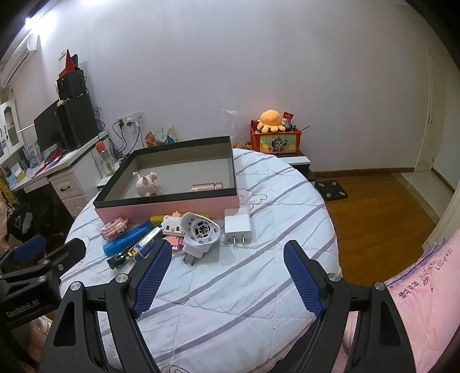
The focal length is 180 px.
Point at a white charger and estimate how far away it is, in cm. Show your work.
Position in the image: (238, 231)
Opposite edges: (224, 226), (250, 225)
Span in pixels = sqrt((250 - 224)^2 + (226 - 225)^2) = 26 px
Actual span ≈ 3.8 cm
Depth = focal length * actual span / span in pixels = 180 * 3.8 / 26 = 26.3 cm
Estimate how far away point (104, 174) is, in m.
1.091
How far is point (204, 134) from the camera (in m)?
1.259
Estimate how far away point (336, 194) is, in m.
1.337
